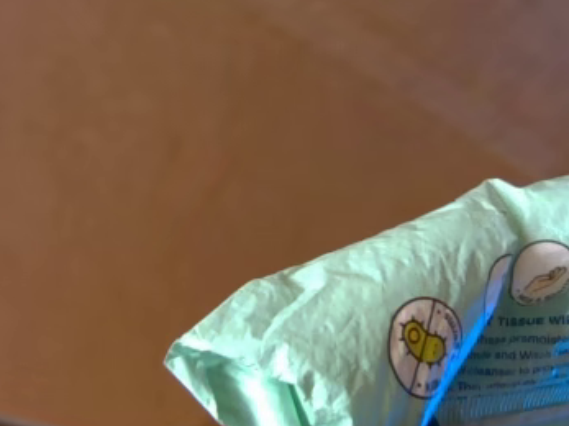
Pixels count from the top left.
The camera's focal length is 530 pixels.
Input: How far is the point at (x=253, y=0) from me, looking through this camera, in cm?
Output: 16.5cm
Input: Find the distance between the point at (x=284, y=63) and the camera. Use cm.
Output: 17.8cm
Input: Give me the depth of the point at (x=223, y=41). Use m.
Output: 0.176m
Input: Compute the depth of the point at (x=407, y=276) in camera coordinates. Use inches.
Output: 2.9in
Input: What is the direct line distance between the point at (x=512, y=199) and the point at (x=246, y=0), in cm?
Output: 11.2cm
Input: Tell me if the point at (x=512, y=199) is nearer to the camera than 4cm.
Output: no
